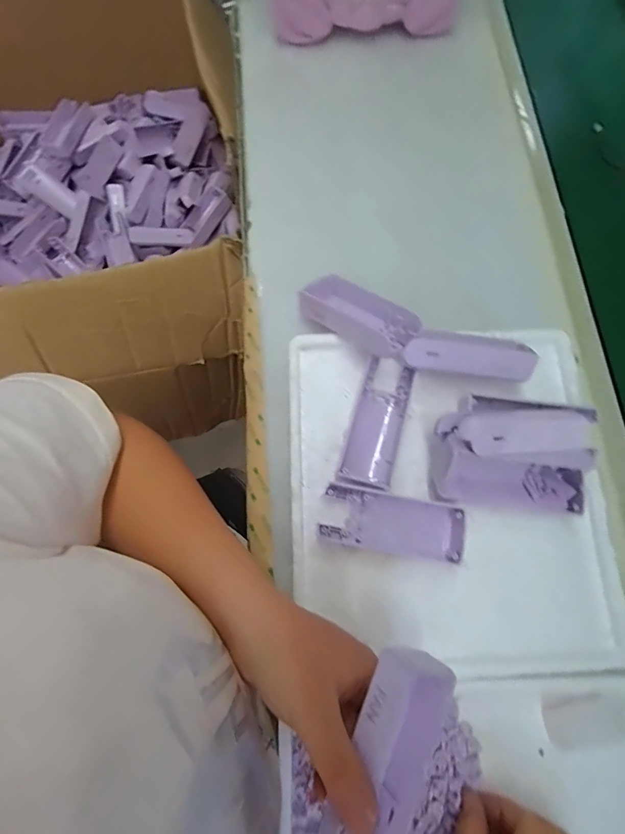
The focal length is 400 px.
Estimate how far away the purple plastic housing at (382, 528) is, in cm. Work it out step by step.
Endpoints: (318, 525), (463, 554)
Real size ≈ 11.4 cm
Size in the image = √((463 − 318)² + (554 − 525)²) = 148 px
Depth = focal length × real size ÷ size in the image = 400 × 11.4 ÷ 148 = 30.8 cm
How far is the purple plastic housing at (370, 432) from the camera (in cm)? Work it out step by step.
Endpoints: (378, 359), (347, 485)
Real size ≈ 10.7 cm
Size in the image = √((378 − 347)² + (485 − 359)²) = 130 px
Depth = focal length × real size ÷ size in the image = 400 × 10.7 ÷ 130 = 32.9 cm
